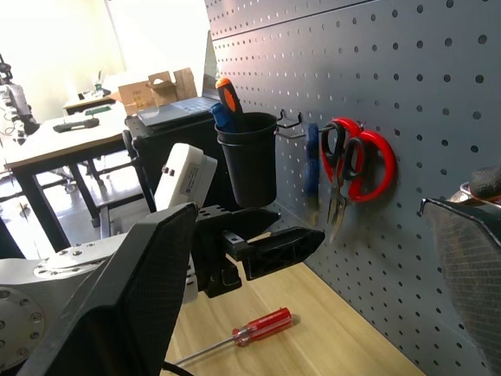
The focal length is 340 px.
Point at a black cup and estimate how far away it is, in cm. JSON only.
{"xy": [248, 151], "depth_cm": 41.7}
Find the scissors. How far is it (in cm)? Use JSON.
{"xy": [360, 142], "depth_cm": 31.4}
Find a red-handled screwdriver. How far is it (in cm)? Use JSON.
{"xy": [275, 321], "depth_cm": 46.6}
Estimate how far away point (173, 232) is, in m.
0.088
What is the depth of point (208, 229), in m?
0.256
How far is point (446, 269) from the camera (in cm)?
9.4
